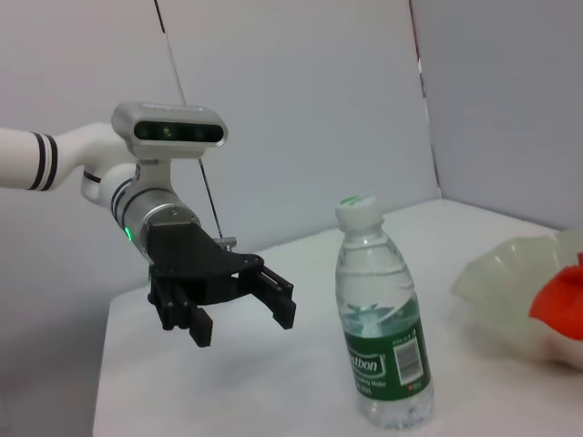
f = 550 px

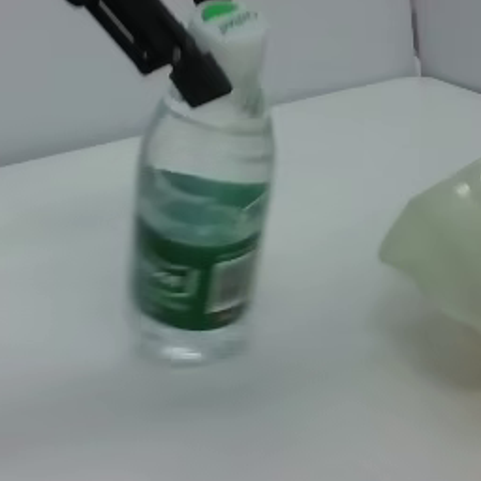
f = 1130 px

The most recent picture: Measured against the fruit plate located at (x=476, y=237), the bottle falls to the left in the image.
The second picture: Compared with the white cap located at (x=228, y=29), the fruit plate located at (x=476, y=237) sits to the right in the photo.
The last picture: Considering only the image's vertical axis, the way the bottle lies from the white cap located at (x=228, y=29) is down.
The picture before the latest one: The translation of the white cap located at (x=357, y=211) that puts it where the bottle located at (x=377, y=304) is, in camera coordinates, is 1.5 centimeters to the right, 6.6 centimeters down and 0.8 centimeters forward.
